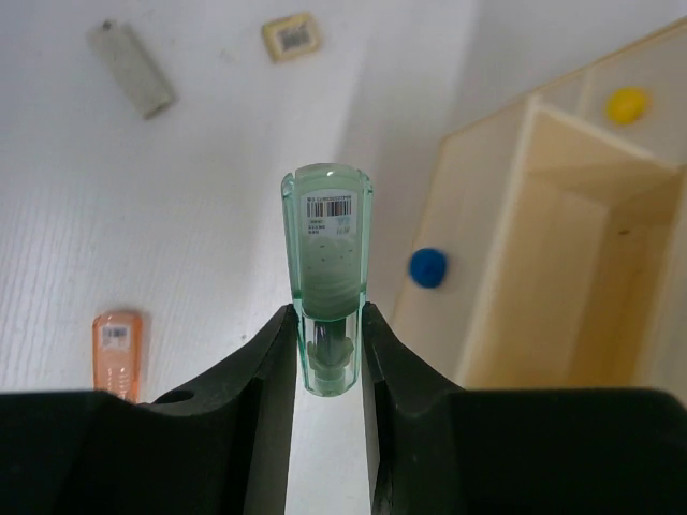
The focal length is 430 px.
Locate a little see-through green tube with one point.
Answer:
(327, 247)

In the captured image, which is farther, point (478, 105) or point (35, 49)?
point (478, 105)

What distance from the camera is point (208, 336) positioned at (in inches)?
11.11

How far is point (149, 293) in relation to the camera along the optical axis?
27.0 cm

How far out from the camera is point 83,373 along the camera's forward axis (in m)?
0.262

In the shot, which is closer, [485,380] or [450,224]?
[450,224]

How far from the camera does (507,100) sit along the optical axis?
334 mm

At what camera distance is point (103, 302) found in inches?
10.32

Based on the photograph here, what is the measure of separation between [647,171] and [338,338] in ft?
0.546

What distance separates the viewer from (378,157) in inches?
12.11

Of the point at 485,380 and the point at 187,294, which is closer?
the point at 485,380

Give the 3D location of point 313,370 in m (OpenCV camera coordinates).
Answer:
(-0.011, 0.039, 0.151)

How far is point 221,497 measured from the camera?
0.206ft

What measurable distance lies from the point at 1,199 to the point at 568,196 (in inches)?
13.06

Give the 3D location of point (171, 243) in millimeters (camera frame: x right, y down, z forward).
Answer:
(-112, -11, 271)

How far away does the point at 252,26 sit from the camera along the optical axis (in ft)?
0.904

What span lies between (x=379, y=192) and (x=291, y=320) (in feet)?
0.645

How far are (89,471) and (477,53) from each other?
1.185 ft
